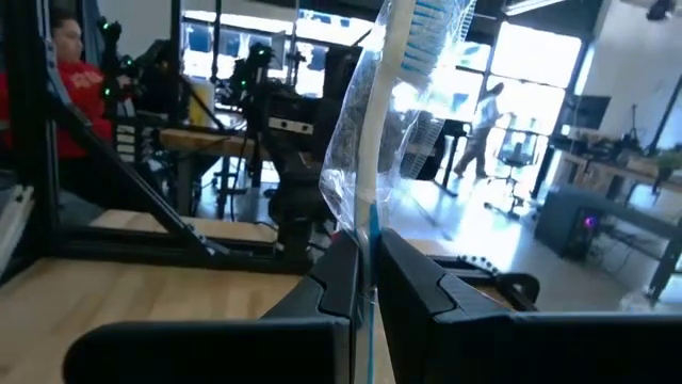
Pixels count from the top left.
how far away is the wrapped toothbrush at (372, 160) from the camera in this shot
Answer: Maybe 0.11 metres.
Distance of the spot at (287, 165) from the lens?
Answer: Close to 0.50 metres.
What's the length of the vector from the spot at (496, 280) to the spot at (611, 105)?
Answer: 4.13 metres
